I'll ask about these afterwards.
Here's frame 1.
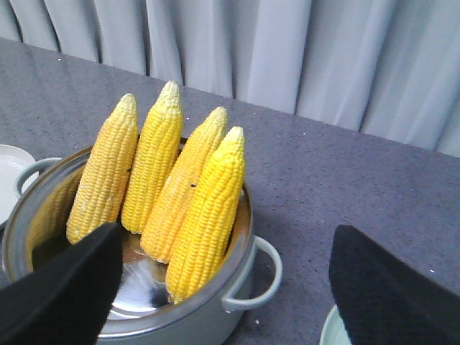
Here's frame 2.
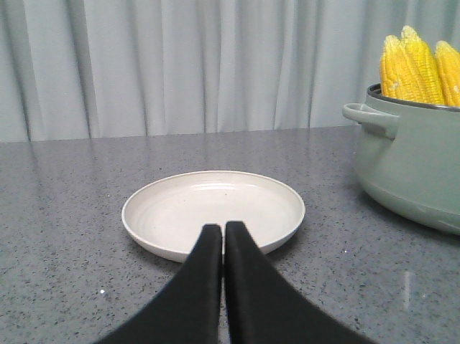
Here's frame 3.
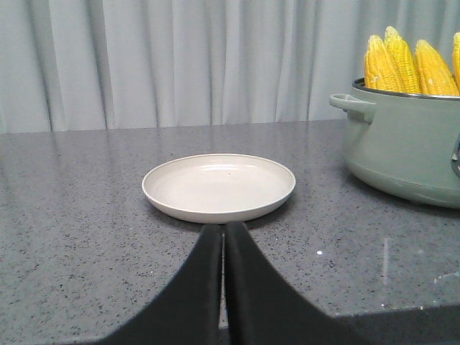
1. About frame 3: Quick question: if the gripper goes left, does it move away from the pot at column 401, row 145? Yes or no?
Yes
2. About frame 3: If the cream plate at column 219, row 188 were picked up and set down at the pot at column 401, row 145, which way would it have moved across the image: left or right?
right
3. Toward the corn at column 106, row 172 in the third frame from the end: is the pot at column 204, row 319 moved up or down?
up
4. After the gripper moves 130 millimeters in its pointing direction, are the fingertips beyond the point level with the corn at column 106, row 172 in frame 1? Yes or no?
No
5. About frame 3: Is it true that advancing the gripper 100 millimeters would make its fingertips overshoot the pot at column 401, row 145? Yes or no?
No
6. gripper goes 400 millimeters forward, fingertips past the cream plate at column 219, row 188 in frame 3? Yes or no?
Yes
